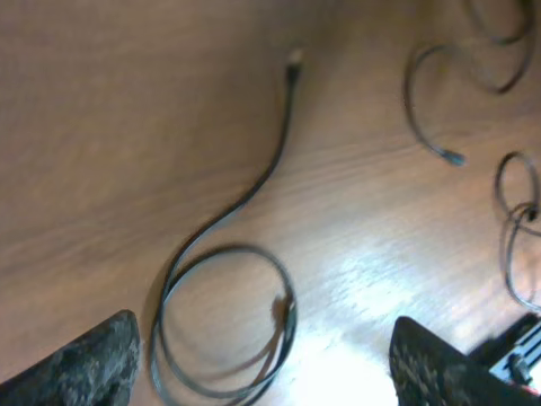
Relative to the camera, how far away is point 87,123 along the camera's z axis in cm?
31.5

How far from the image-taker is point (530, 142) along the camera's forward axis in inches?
24.89

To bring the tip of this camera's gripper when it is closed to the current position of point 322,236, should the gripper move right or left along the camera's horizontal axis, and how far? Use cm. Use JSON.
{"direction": "right", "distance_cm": 6.0}

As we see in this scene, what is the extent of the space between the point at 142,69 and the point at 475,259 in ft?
1.690

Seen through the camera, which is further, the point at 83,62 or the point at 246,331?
the point at 246,331

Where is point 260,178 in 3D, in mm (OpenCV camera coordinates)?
(-10, -26, 388)

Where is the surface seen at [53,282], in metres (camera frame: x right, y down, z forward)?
(-0.176, 0.065, 0.296)

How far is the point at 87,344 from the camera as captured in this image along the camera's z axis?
7.1cm

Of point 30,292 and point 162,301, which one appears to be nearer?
point 30,292

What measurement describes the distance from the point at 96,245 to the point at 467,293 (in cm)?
49.7

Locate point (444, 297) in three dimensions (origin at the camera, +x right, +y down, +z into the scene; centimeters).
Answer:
(24.4, 13.2, 50.8)

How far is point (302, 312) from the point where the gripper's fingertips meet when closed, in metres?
0.320

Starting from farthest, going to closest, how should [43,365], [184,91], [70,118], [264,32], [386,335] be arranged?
[386,335], [264,32], [184,91], [70,118], [43,365]

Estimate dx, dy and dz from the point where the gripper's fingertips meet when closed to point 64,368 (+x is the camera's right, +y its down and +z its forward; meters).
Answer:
(-0.035, -0.006, -0.033)

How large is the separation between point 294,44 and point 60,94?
0.249 metres

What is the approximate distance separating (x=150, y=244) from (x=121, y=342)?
0.260 meters

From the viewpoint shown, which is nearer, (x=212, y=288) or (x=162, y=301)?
(x=162, y=301)

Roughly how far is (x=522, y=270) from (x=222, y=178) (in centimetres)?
53.5

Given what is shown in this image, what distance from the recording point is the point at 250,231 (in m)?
0.379

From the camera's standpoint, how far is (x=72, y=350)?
0.223 ft

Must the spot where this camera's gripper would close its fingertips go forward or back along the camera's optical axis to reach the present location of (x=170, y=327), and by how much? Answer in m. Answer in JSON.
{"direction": "forward", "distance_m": 0.241}

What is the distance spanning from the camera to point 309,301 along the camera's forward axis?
0.406 metres

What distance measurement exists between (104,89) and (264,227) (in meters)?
0.199

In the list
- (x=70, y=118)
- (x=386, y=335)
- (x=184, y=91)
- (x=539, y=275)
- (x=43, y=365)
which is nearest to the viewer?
(x=43, y=365)

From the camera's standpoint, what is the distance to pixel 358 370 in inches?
17.04

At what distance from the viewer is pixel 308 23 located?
429 millimetres

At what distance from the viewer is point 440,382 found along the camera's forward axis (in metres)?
0.073
